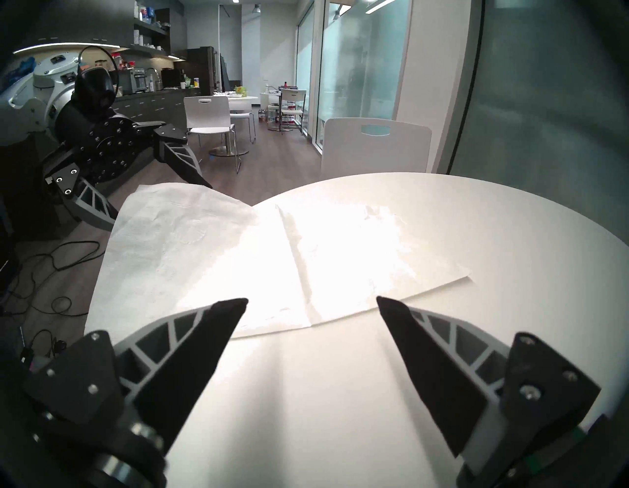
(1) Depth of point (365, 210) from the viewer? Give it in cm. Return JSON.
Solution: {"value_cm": 34.1}
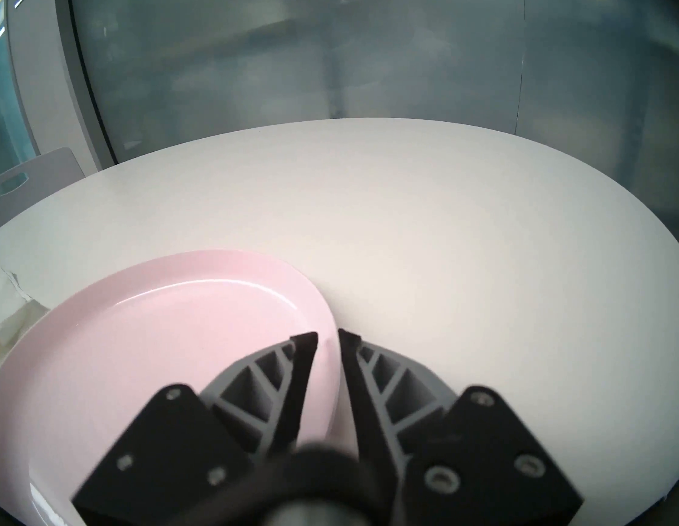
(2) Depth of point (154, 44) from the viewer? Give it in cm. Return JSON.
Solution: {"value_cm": 73.6}
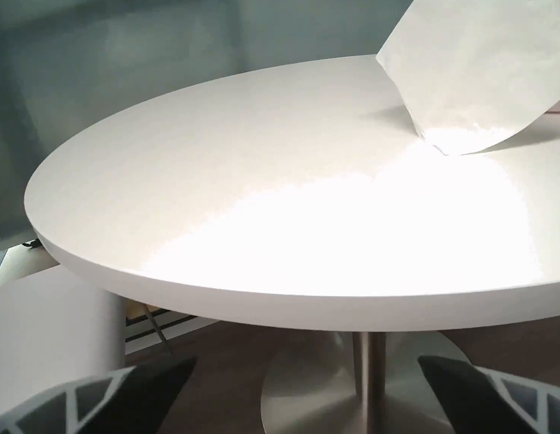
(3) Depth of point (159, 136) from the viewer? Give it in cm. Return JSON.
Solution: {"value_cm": 46.4}
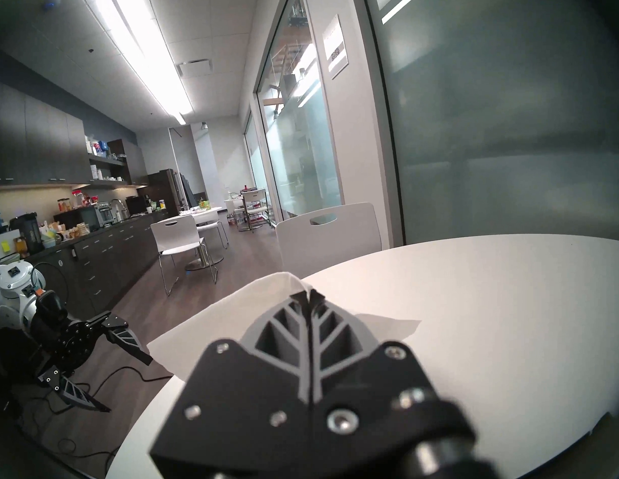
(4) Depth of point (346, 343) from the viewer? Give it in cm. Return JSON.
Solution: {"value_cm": 9.2}
